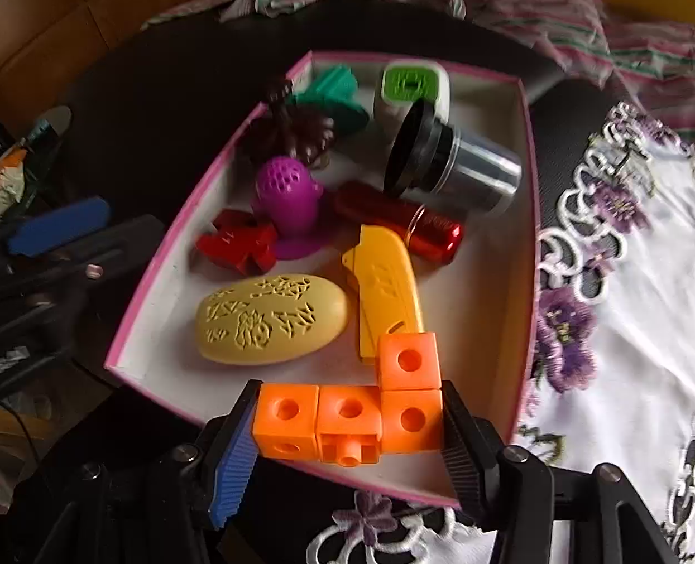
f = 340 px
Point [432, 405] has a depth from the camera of 4 in.
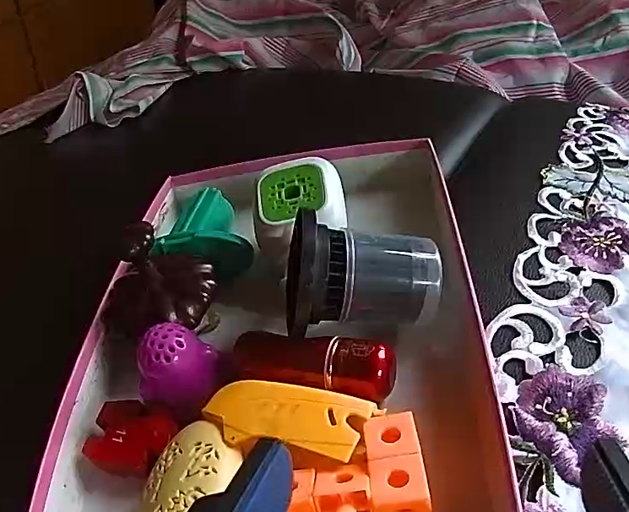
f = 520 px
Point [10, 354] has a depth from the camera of 12 in.
